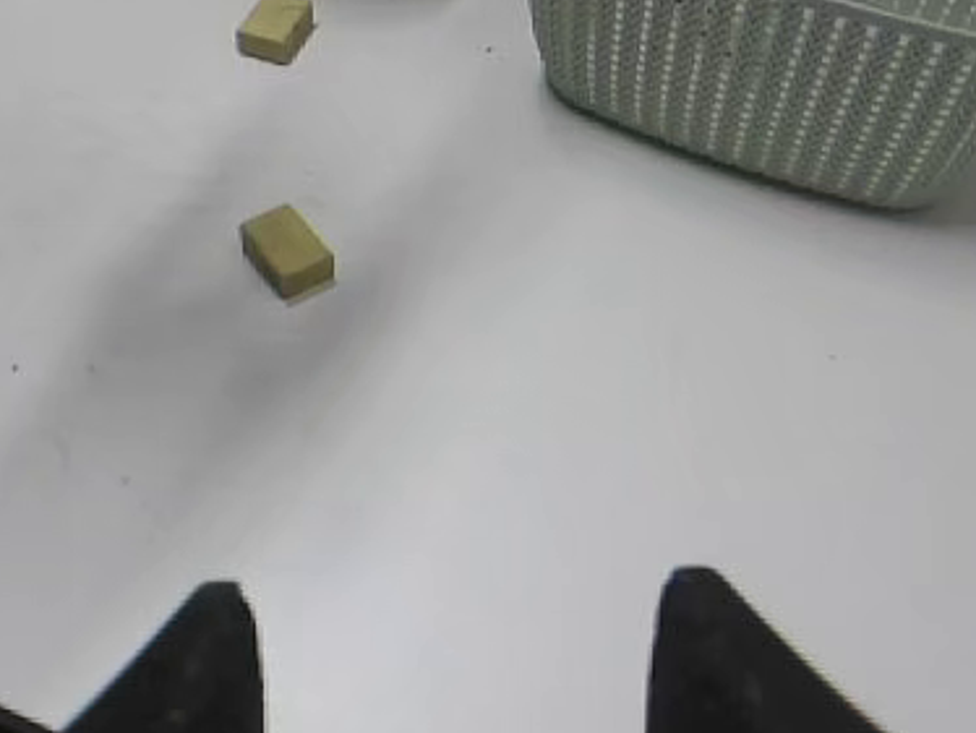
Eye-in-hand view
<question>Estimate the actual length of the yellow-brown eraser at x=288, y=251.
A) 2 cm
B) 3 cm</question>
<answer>B)</answer>
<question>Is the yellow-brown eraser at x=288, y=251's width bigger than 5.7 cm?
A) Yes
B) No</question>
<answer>B)</answer>
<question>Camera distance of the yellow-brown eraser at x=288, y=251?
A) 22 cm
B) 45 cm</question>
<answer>B)</answer>
